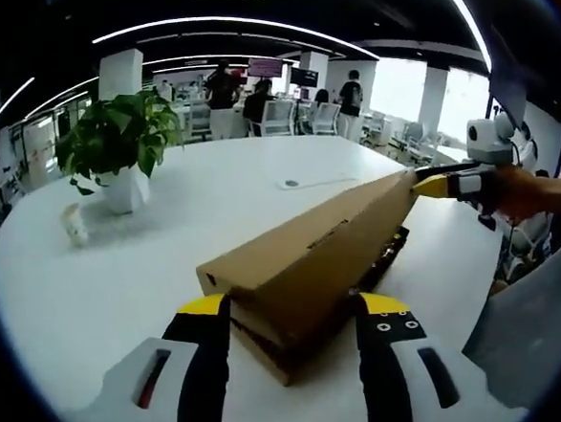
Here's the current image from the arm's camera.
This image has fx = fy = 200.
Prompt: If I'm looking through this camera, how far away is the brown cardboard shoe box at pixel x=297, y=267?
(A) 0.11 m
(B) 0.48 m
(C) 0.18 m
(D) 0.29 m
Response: A

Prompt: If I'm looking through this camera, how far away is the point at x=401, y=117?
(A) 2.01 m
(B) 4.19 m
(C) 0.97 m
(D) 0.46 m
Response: B

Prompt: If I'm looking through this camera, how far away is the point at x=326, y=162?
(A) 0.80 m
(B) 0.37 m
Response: A

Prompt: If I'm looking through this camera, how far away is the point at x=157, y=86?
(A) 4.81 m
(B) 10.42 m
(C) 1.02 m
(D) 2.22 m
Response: A

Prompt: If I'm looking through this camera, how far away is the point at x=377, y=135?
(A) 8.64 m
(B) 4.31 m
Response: B

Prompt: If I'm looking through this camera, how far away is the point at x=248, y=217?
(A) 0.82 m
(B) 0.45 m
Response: B

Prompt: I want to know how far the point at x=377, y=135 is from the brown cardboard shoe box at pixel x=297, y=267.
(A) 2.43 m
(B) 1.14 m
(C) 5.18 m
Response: C

